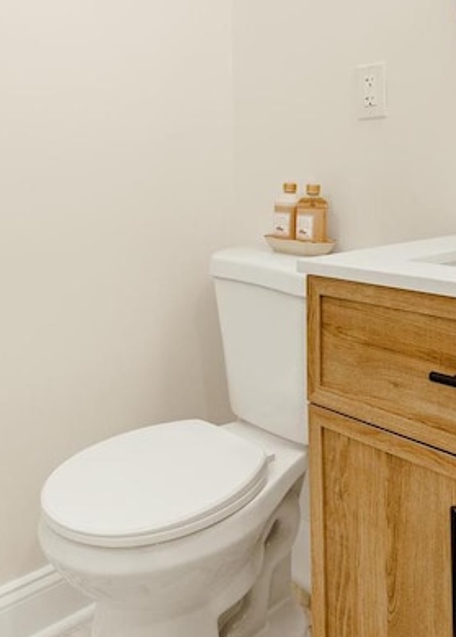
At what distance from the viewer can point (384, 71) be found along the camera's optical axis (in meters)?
1.50

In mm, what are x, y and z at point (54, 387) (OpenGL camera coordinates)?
(-392, -146, -1708)

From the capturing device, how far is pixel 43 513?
132 cm

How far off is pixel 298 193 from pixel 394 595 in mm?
1015

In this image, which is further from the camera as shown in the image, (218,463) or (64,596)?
(64,596)

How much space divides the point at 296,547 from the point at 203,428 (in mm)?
359

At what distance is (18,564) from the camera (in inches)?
67.9

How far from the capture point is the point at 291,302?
1.46 meters

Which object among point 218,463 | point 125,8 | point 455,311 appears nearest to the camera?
point 455,311

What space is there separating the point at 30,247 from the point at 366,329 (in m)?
0.93

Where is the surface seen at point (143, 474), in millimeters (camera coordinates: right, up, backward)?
(-152, -277, -1389)

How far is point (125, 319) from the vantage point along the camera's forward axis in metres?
1.80

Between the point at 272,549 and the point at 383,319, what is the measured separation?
0.86 meters

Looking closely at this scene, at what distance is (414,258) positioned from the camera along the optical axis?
1084mm

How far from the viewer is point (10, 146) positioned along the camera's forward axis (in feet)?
5.09

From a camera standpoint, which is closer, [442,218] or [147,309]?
[442,218]

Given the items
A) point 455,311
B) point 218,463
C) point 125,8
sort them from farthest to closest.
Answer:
point 125,8 → point 218,463 → point 455,311

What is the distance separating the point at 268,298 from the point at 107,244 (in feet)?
1.52

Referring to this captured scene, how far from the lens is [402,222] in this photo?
1526mm

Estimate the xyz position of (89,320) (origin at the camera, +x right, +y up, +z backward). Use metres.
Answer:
(-0.33, 0.01, -1.74)

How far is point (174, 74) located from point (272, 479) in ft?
3.39

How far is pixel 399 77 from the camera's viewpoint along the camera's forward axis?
1.47 meters
